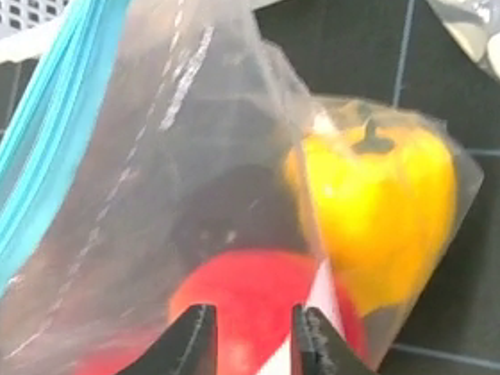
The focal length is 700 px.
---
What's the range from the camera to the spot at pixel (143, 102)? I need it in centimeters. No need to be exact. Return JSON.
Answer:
{"estimate_cm": 17}
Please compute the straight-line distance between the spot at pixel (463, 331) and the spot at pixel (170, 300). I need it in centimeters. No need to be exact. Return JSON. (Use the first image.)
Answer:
{"estimate_cm": 21}
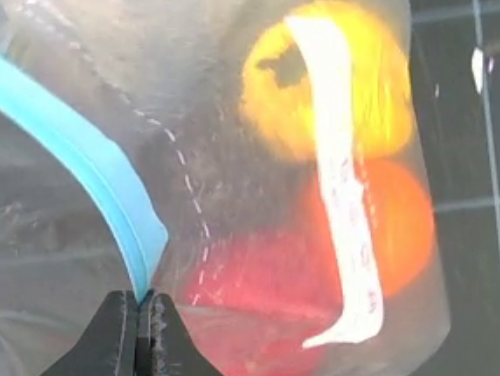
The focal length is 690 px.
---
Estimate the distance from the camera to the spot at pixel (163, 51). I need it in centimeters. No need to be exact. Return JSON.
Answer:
{"estimate_cm": 21}
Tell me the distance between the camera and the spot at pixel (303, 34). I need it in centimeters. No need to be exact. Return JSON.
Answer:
{"estimate_cm": 23}
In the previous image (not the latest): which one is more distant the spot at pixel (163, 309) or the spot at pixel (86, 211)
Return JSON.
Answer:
{"estimate": "spot at pixel (163, 309)"}
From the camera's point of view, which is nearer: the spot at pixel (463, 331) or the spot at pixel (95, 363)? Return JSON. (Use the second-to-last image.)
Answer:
{"estimate": "spot at pixel (95, 363)"}
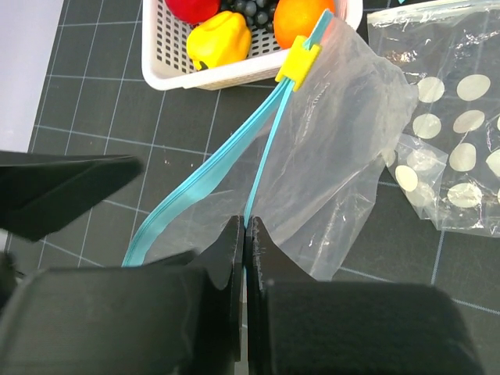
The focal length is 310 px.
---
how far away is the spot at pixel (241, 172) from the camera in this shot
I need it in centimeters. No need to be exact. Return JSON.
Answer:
{"estimate_cm": 42}
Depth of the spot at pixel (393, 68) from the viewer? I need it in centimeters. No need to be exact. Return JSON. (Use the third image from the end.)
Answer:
{"estimate_cm": 41}
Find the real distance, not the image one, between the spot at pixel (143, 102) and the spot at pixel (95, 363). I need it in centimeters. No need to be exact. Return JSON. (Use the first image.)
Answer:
{"estimate_cm": 8}
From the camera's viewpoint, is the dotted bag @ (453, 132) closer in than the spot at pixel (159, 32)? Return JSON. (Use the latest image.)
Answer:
{"estimate": true}
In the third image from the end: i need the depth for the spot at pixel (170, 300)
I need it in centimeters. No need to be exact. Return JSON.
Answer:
{"estimate_cm": 20}
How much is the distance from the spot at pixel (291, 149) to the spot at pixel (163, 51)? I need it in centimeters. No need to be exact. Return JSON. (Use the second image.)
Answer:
{"estimate_cm": 5}
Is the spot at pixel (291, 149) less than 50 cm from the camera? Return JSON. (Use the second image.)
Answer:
{"estimate": true}
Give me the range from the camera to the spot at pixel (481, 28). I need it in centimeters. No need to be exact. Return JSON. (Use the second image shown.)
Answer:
{"estimate_cm": 41}
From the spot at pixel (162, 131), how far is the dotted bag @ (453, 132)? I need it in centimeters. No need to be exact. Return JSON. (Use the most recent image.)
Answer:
{"estimate_cm": 40}
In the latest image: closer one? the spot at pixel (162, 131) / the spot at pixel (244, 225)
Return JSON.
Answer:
{"estimate": "spot at pixel (244, 225)"}
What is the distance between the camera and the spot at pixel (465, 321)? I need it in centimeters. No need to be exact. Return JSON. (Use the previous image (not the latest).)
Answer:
{"estimate_cm": 42}
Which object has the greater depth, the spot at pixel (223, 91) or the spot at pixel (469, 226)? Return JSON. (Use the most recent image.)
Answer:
{"estimate": "spot at pixel (223, 91)"}
